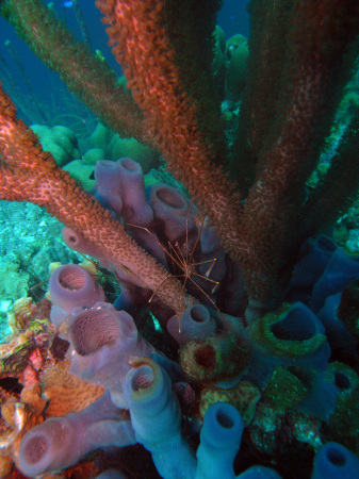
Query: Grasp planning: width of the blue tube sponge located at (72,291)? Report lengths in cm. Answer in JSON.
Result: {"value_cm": 4.8}
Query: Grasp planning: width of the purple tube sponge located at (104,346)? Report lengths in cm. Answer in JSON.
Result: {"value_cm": 6.1}
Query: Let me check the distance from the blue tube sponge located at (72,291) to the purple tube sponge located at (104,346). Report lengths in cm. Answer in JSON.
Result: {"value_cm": 7.7}
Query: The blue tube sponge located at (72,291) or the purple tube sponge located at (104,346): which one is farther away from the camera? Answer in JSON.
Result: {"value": "blue tube sponge"}
